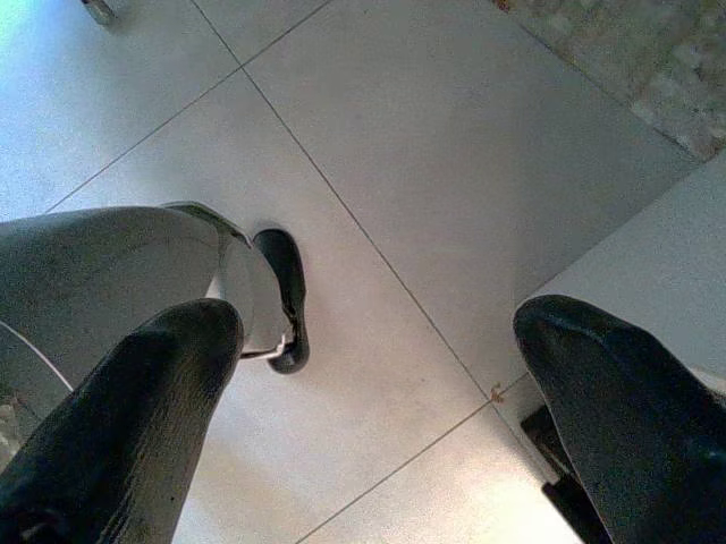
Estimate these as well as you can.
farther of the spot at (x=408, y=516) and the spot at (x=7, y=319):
The spot at (x=408, y=516)
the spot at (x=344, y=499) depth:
0.615 metres
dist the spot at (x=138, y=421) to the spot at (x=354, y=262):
0.544 metres
